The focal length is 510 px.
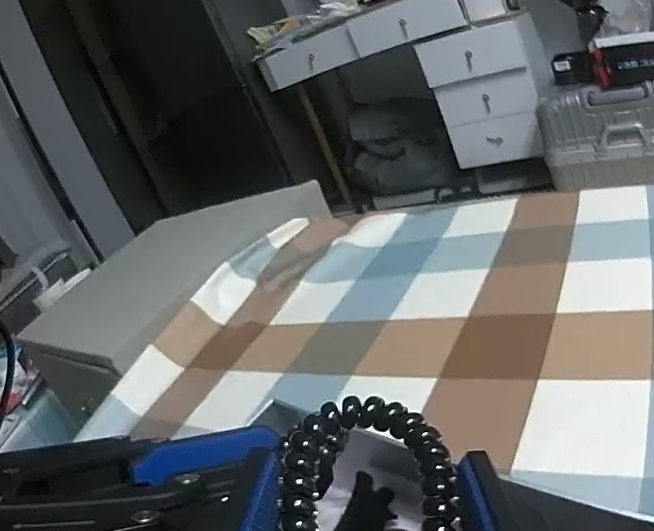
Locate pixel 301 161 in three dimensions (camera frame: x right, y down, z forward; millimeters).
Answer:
(-109, -436, 2094)

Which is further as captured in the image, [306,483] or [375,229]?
[375,229]

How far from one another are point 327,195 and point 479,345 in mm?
1868

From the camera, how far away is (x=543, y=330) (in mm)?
294

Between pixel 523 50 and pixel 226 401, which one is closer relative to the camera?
pixel 226 401

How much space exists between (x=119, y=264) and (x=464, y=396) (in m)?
0.648

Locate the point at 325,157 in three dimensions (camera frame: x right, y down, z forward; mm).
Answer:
(-11, -450, 2096)

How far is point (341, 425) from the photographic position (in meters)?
0.129

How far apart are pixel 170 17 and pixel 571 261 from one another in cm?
201.1

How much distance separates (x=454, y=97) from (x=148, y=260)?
4.058ft

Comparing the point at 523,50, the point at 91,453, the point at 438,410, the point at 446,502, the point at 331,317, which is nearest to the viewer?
the point at 446,502

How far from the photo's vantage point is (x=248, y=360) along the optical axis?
0.417m

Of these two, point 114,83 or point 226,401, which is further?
point 114,83

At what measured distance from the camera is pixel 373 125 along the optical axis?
1964 mm

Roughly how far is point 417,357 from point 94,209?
3.046 m

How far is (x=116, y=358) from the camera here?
44.0cm

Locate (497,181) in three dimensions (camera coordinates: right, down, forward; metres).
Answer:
(0.589, -0.304, 1.698)

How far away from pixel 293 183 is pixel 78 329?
1580 millimetres

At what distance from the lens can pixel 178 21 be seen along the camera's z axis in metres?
1.853

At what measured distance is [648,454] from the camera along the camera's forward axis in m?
0.184

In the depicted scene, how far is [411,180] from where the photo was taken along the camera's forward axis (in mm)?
1876

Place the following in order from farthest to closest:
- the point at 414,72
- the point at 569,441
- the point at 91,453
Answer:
the point at 414,72 → the point at 569,441 → the point at 91,453

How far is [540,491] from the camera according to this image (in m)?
0.135
